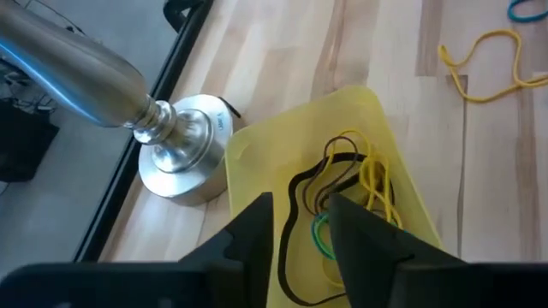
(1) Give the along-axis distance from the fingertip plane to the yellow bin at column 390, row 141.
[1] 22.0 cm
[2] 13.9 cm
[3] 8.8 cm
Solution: [3]
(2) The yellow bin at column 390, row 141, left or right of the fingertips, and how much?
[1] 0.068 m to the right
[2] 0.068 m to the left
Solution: [1]
